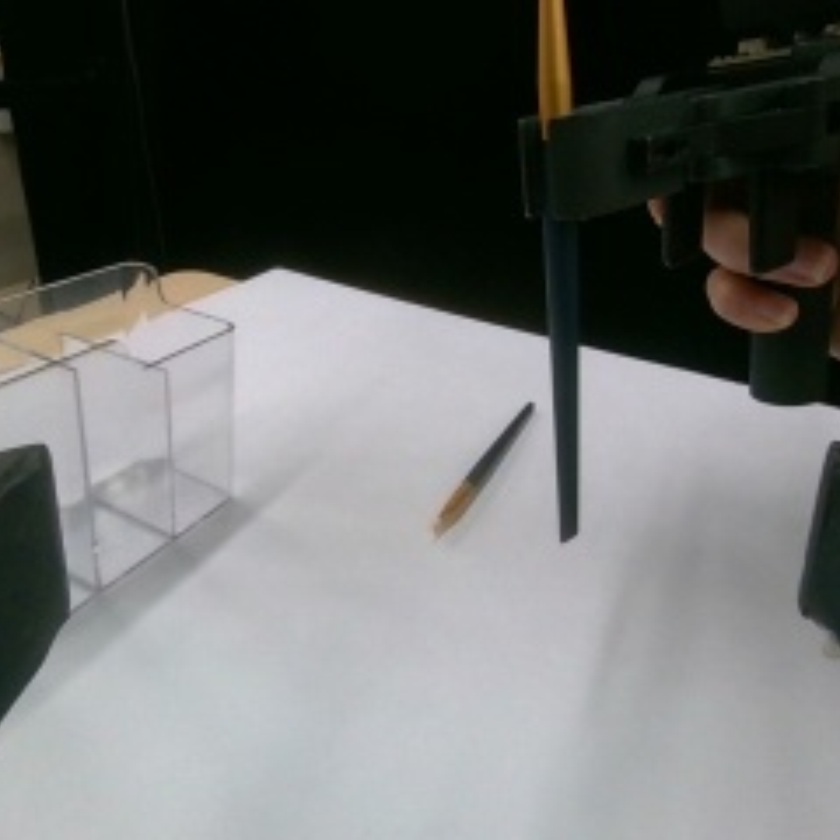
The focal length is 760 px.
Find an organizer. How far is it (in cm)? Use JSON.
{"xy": [75, 365], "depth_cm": 23.5}
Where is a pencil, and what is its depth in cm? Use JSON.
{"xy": [477, 477], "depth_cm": 37.2}
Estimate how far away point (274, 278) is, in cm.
63.8
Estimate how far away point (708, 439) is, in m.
0.442
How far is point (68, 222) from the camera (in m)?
1.348
